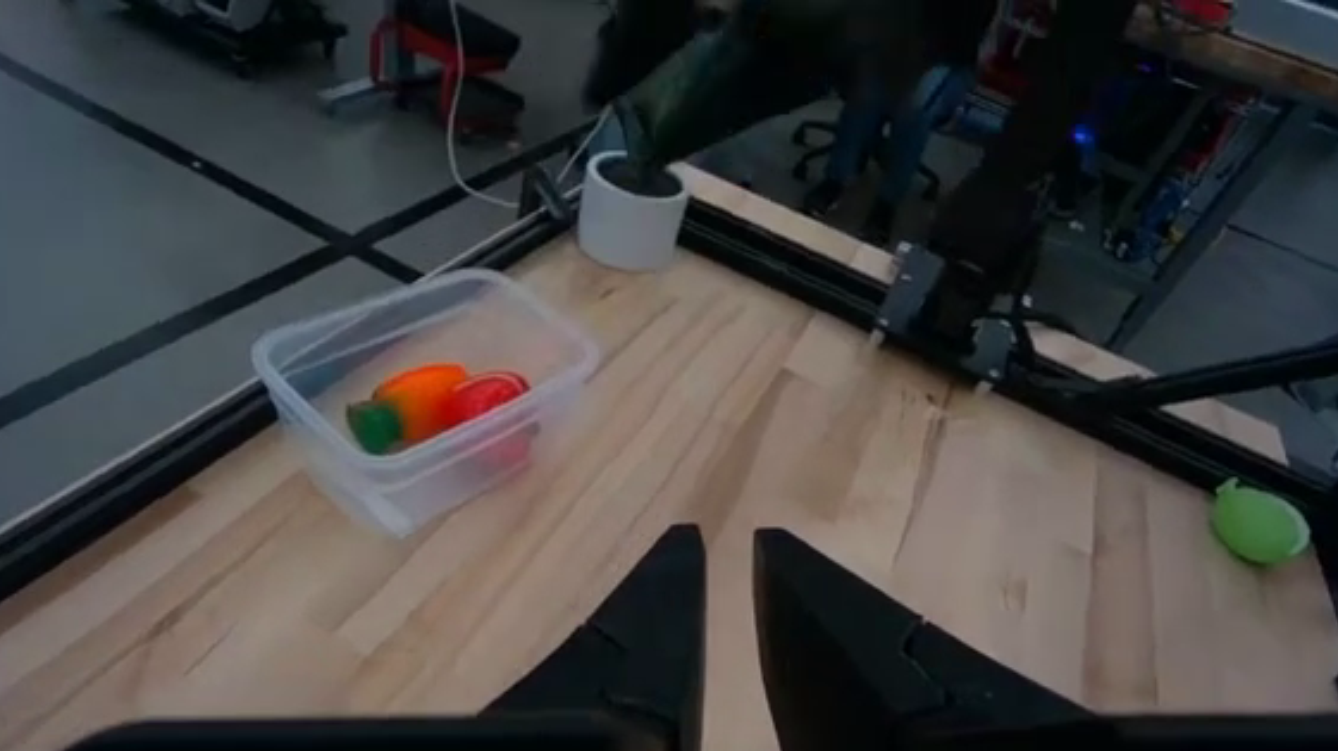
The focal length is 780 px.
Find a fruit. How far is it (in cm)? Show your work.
Location: (413, 392)
Edges: (399, 414), (466, 374)
Size in pixels = √((466 − 399)² + (414 − 374)²) = 78 px
True size ≈ 5.2 cm
Depth = focal length × true size ÷ size in pixels = 780 × 5.2 ÷ 78 = 52.0 cm
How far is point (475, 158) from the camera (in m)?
2.777
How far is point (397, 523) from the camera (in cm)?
45.0
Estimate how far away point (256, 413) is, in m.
0.477
